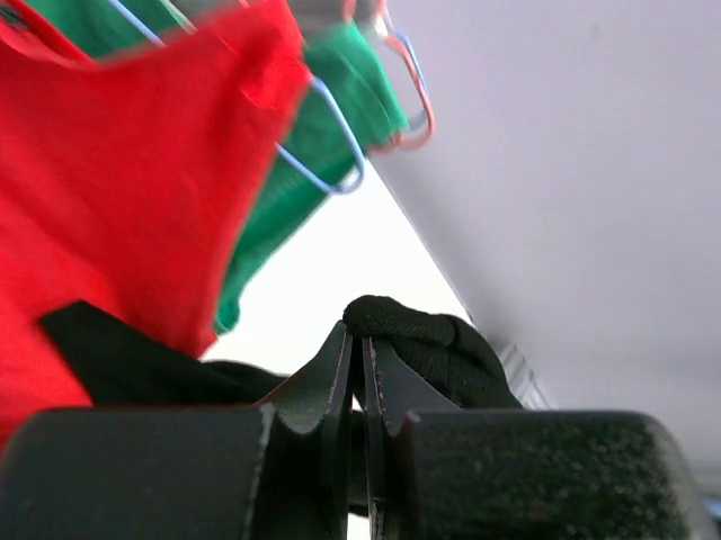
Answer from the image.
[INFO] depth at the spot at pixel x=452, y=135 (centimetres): 67
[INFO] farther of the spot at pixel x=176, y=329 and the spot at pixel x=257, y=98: spot at pixel x=176, y=329
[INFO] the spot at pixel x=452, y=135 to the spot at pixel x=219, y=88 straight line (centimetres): 53
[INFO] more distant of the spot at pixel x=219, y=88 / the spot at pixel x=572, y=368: spot at pixel x=572, y=368
